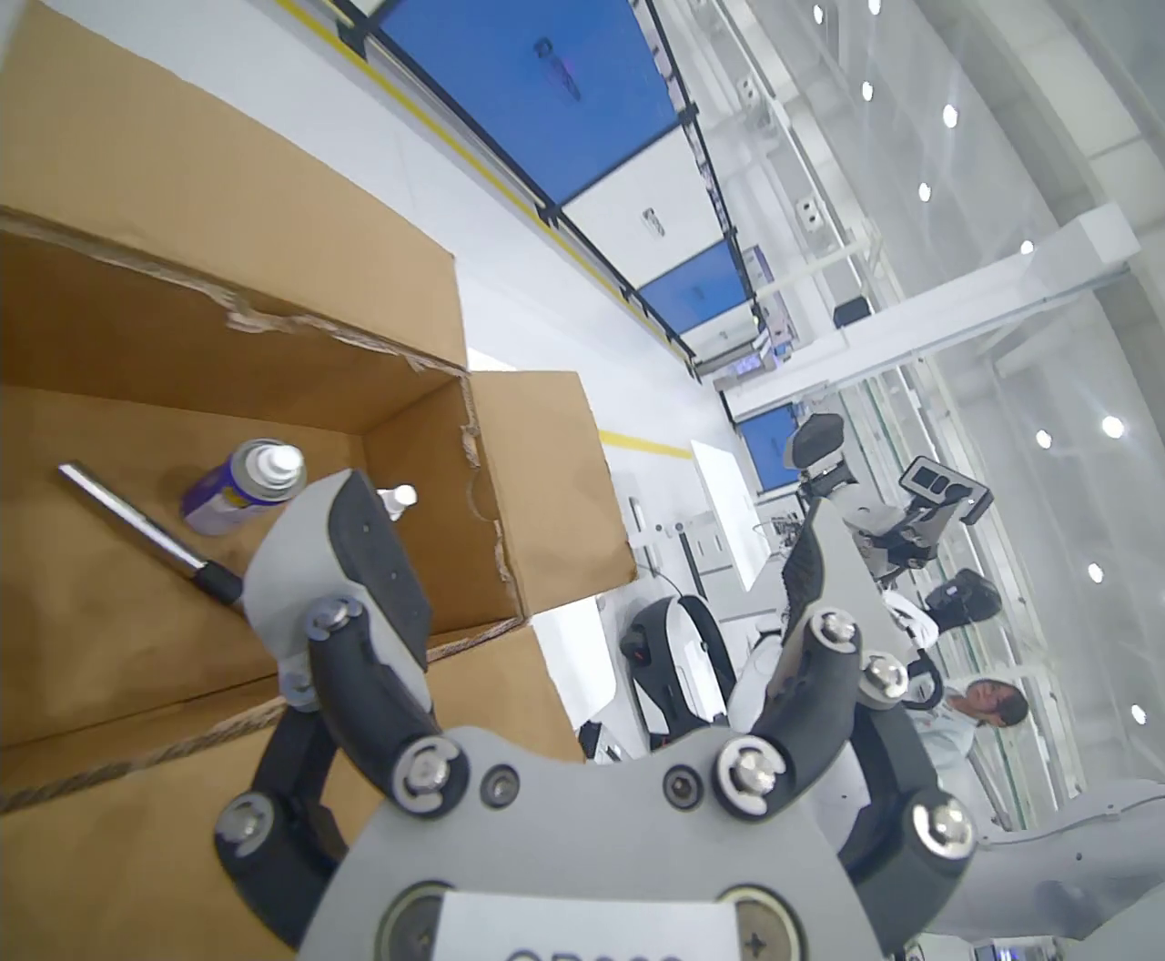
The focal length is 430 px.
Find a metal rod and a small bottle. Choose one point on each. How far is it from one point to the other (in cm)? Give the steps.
Metal rod: at (164, 541), depth ≈ 28.1 cm
Small bottle: at (265, 471), depth ≈ 26.7 cm
Offset in the image plane ≈ 9.8 cm
Depth offset = 28.1 - 26.7 = 1.4 cm
Straight-line distance = sqrt(offset in the image plane^2 + depth offset^2) = sqrt(9.8^2 + 1.4^2) = 9.9 cm
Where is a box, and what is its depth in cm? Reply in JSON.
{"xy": [200, 288], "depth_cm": 22.4}
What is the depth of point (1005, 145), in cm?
361.0
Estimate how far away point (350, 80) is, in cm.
163.8
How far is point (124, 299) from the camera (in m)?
0.215
